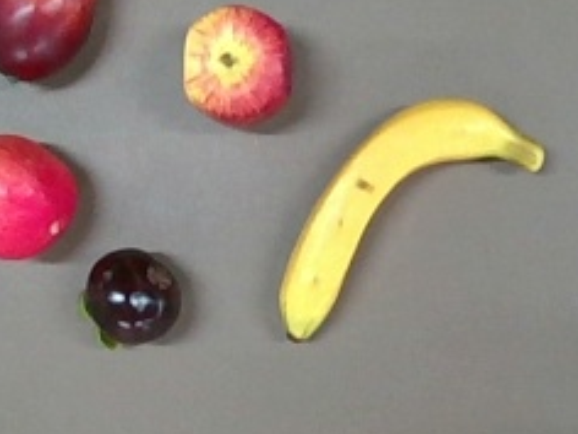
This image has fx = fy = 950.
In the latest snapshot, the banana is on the right.
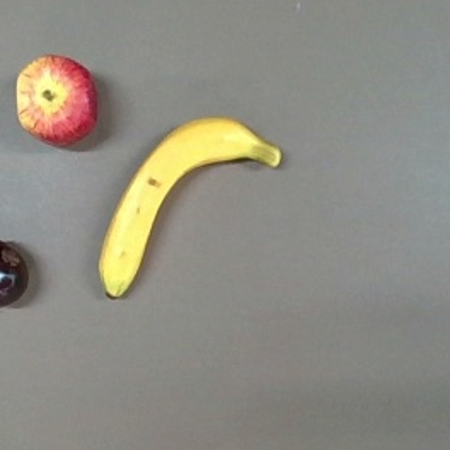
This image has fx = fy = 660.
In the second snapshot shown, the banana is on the left.
